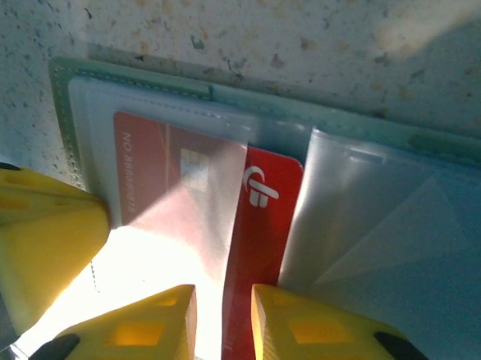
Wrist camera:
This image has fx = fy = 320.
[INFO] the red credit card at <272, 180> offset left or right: Right 11 millimetres
